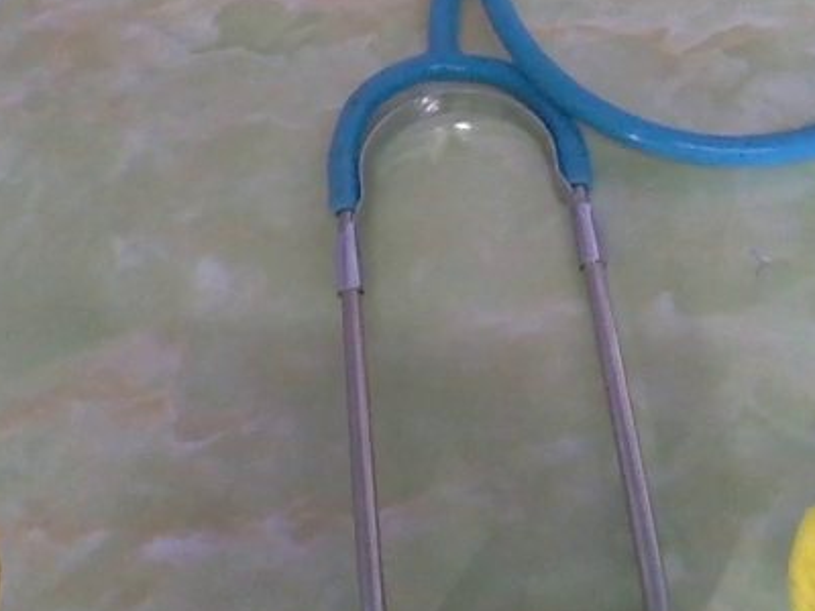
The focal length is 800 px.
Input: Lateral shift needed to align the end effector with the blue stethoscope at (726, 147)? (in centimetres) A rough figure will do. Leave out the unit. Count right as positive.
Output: 8
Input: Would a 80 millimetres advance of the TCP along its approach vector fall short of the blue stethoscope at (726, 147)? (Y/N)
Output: Y
